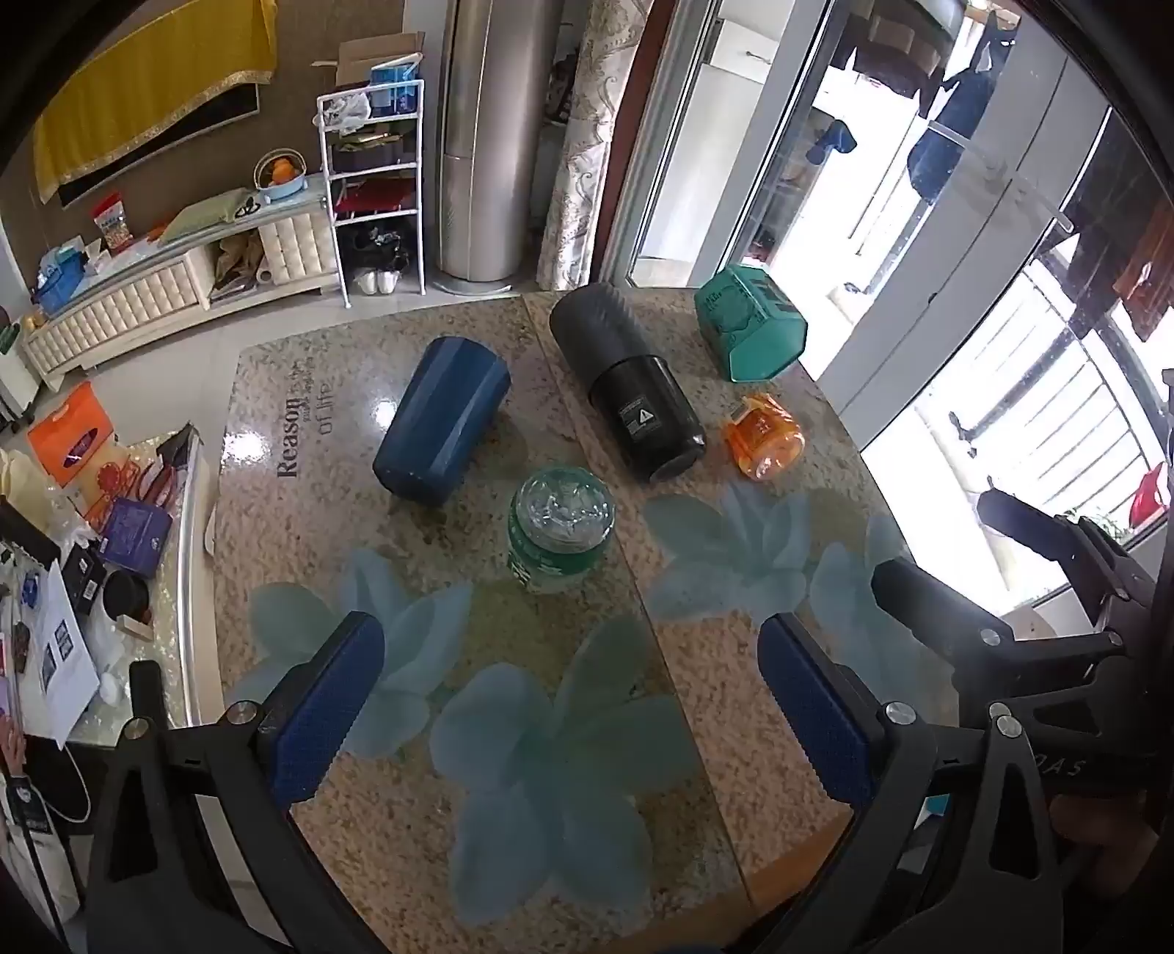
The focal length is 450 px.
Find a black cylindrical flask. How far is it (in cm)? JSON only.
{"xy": [630, 386], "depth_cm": 33.6}
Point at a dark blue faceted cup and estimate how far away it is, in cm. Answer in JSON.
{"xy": [442, 420], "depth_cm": 30.2}
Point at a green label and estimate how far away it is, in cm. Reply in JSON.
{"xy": [557, 564], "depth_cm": 25.7}
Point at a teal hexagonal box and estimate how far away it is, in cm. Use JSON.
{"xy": [748, 332], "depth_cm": 39.4}
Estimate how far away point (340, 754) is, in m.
0.23
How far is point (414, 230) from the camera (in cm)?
133.4
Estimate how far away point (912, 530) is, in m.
1.43
